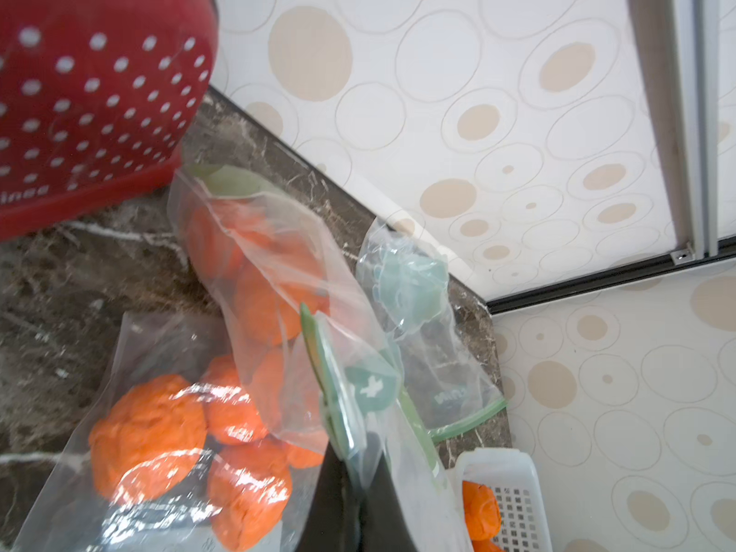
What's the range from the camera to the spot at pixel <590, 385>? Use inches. ~28.8 inches
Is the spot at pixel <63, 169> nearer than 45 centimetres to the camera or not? yes
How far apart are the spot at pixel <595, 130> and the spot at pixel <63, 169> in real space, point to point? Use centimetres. ~61.2 centimetres
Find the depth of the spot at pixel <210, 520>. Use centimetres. ~22.1 centimetres
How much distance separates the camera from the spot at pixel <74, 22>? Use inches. ~4.6 inches
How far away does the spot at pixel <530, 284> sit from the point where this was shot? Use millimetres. ~855 millimetres
